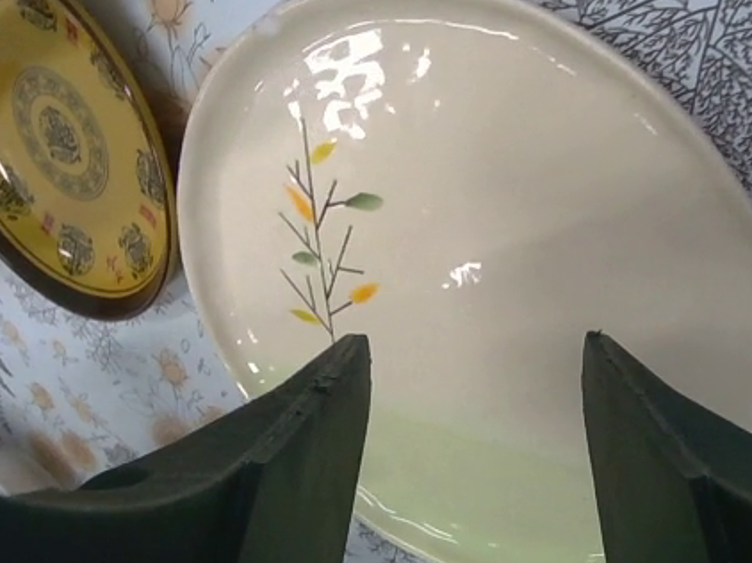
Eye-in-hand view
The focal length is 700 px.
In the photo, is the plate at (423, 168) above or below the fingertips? above
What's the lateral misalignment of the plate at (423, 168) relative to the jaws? left 0.6 in
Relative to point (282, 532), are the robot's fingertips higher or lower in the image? higher
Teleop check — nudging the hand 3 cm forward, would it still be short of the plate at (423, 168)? yes
